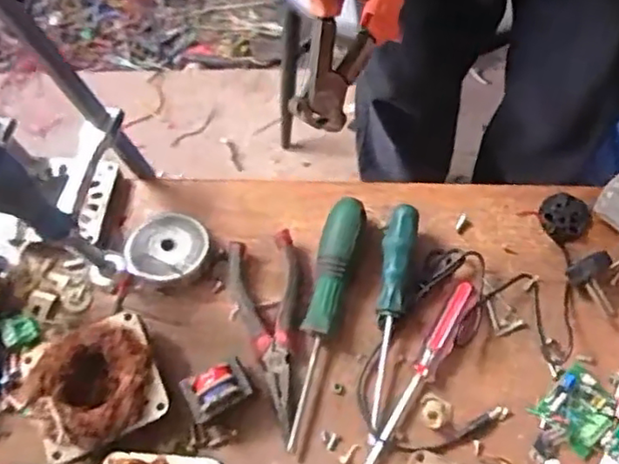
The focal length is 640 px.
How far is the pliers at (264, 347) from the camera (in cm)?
47.9
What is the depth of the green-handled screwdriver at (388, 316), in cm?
47.9
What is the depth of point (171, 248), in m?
0.483
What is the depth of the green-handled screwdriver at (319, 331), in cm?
47.8
